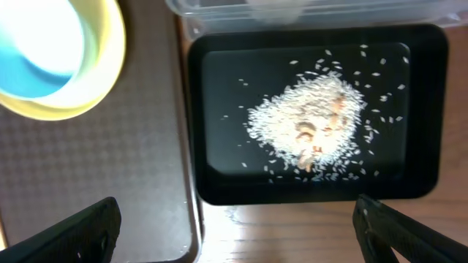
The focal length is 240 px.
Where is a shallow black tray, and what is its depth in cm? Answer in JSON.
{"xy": [201, 109], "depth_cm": 29.2}
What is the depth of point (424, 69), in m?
0.268
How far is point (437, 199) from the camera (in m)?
0.310
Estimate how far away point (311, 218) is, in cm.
31.6
